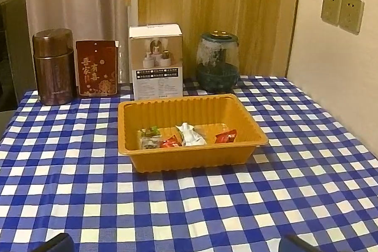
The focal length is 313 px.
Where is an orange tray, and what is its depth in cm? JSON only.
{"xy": [191, 159], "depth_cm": 57.6}
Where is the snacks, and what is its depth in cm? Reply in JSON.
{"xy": [185, 137], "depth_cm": 64.1}
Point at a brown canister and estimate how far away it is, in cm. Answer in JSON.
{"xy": [54, 65], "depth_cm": 74.5}
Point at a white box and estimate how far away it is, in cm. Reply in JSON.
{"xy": [157, 60], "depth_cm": 77.7}
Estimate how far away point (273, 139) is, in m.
0.693
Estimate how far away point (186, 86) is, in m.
0.917
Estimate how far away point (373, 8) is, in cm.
56.5
